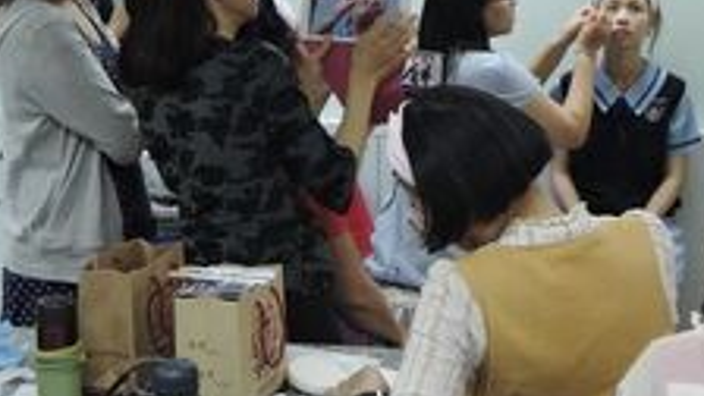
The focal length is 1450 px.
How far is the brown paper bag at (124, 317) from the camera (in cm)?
217.5
